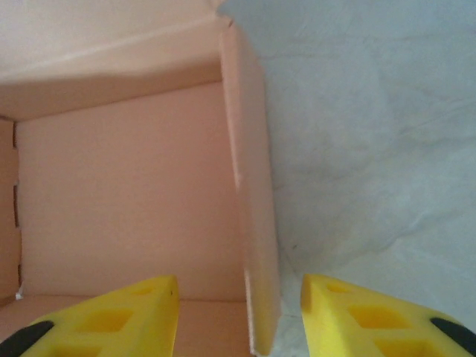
the box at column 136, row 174 lateral offset from the gripper axis: 5 cm to the left
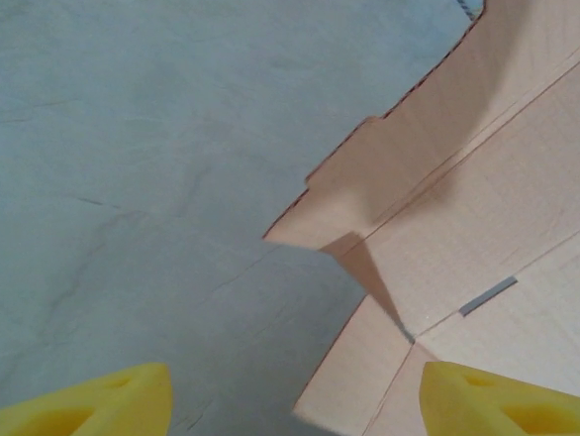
the box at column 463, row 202 lateral offset from the gripper axis: 5 cm to the right
